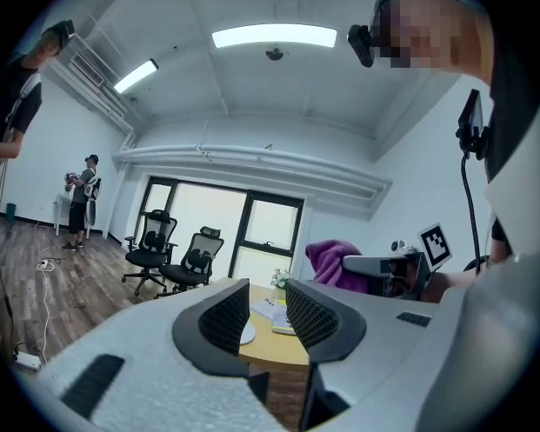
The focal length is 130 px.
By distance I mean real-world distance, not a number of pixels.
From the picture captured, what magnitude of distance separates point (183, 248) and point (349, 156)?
130.97 inches

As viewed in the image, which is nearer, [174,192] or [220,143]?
[220,143]

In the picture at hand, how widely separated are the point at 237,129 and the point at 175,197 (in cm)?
188.0

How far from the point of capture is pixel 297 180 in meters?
1.932

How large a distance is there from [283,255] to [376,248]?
137.0cm

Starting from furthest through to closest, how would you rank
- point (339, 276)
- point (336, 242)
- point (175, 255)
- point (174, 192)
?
point (174, 192), point (175, 255), point (336, 242), point (339, 276)

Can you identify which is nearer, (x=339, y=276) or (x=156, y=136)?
(x=339, y=276)

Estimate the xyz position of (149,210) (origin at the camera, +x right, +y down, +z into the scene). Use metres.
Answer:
(-2.804, -0.118, 2.404)

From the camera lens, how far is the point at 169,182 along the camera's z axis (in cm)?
242.1

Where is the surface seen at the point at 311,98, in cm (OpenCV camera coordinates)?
(69.0, -191.6, 166.8)

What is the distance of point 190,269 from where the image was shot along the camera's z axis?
1.608m

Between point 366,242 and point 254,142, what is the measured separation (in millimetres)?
2360

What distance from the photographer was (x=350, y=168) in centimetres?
139.0

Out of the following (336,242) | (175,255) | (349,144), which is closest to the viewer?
(336,242)

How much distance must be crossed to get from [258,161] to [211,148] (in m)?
0.649

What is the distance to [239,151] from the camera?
59.08 inches

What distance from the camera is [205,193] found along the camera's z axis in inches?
92.65

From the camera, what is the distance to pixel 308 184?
1916mm

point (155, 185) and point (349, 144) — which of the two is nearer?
point (349, 144)

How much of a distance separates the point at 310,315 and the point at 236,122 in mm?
2729

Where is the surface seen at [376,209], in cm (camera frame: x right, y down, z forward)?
(155.9, -8.7, 163.7)

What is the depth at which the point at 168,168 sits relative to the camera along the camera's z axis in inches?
85.10

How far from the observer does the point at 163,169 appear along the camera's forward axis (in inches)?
85.76
